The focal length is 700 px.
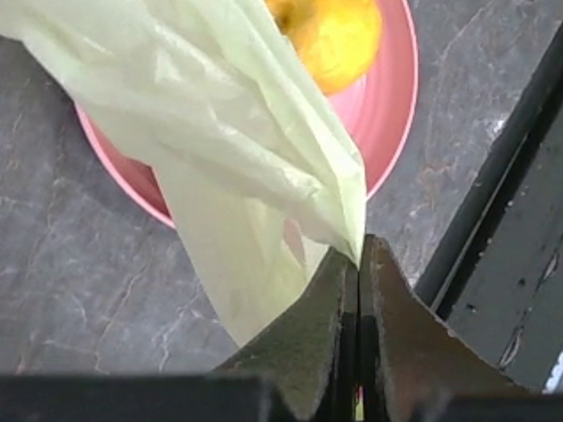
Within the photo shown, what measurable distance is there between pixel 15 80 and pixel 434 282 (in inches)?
11.32

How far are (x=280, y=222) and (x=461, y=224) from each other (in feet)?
1.147

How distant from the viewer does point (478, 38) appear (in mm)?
466

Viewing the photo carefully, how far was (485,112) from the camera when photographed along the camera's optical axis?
1.554ft

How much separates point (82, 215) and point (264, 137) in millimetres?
236

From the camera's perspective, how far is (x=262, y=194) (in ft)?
0.484

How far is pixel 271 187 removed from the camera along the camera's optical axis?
0.473 feet

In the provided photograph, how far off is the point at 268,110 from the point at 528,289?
41.2cm

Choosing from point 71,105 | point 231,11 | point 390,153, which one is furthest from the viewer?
point 390,153

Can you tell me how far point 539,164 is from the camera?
19.69 inches

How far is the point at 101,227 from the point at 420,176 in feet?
0.669

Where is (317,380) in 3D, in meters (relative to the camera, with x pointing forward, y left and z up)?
(0.077, -0.004, -0.018)

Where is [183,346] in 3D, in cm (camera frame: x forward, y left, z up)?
(38.9, 5.2, -7.2)

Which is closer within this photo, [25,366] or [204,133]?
[204,133]

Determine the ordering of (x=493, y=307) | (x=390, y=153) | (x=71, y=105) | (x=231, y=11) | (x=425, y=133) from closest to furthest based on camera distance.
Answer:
(x=231, y=11)
(x=71, y=105)
(x=390, y=153)
(x=425, y=133)
(x=493, y=307)

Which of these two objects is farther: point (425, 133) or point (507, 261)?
point (507, 261)

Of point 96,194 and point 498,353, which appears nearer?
point 96,194

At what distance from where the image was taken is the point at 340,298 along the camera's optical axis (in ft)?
0.350

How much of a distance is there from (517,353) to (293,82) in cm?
42.1

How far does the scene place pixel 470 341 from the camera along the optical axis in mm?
481

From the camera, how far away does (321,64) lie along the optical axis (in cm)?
33.1

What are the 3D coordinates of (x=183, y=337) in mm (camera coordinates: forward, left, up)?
(388, 52, -68)

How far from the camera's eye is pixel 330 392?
7.3 cm
